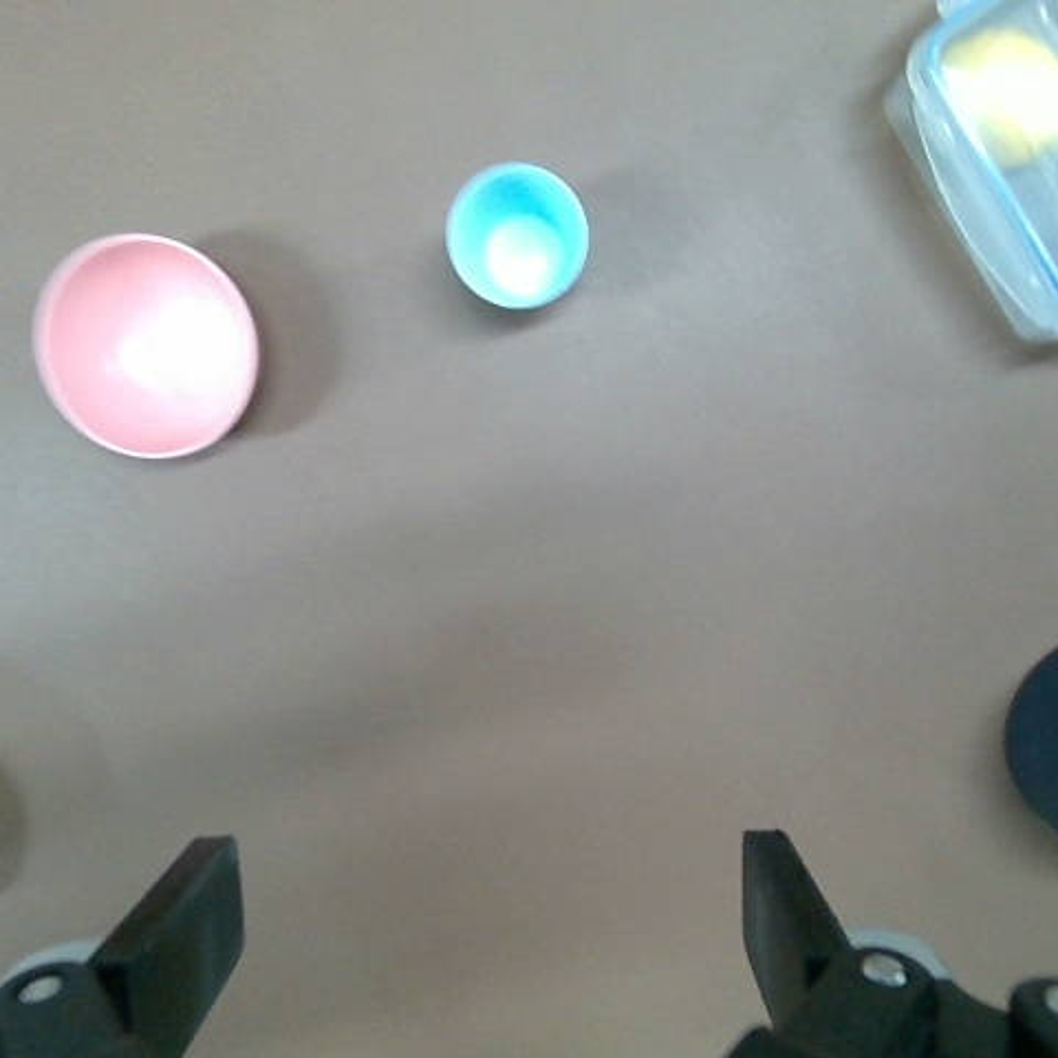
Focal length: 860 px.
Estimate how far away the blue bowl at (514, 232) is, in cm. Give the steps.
True span ≈ 8.5 cm
Edges: (516, 164), (516, 307)
Apparent span = 307 − 164 = 143 px
Distance = focal length × true span ÷ apparent span = 860 × 8.5 ÷ 143 = 51.1 cm
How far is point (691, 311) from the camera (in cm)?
55.3
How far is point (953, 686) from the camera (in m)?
0.589
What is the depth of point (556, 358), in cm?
56.2
